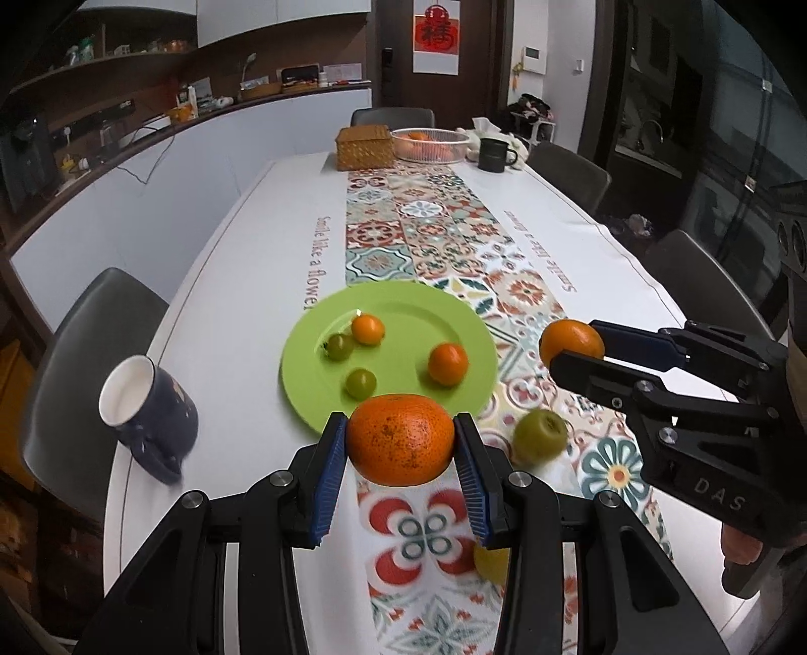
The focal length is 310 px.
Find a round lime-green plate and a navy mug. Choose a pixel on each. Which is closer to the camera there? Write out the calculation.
Round lime-green plate: at (404, 303), depth ≈ 36.8 cm
Navy mug: at (147, 408), depth ≈ 19.1 cm
Depths: 19.1 < 36.8
Closer to the camera: navy mug
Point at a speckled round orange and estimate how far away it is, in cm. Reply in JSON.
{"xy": [401, 439], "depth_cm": 9.9}
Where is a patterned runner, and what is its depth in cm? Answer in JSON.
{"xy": [444, 227], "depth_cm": 52.7}
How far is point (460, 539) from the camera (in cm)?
20.9
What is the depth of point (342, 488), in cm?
23.8
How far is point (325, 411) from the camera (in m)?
0.27
